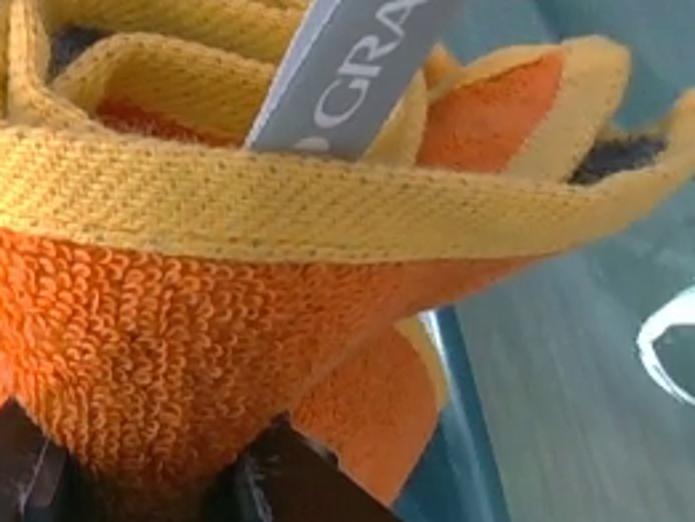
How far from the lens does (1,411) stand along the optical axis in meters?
0.10

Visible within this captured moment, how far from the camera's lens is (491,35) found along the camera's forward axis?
328 millimetres

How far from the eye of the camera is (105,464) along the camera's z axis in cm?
9.6

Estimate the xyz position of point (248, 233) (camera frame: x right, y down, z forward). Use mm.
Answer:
(-8, -2, 84)

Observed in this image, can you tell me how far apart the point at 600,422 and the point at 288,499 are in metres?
0.22

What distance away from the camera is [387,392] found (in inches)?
5.98

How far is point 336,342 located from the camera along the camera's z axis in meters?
0.10

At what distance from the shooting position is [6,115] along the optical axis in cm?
9.6

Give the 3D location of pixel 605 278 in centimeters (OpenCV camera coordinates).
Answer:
(6.8, 0.4, 29.5)

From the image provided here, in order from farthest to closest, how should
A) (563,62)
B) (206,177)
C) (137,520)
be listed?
(563,62)
(137,520)
(206,177)

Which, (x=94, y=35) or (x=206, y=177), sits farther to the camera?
(x=94, y=35)

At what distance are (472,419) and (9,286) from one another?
246 millimetres

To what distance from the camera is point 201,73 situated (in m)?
0.10

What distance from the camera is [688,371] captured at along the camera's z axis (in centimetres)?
27.6

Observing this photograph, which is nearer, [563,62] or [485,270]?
[485,270]

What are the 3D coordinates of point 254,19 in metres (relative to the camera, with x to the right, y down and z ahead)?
(-0.010, -0.025, 0.110)

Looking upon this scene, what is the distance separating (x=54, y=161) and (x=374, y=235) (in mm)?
27

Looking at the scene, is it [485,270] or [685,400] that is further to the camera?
[685,400]

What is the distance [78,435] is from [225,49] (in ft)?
0.14

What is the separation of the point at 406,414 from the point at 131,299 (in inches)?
3.11

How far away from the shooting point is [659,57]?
287mm

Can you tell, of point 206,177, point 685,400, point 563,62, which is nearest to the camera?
point 206,177
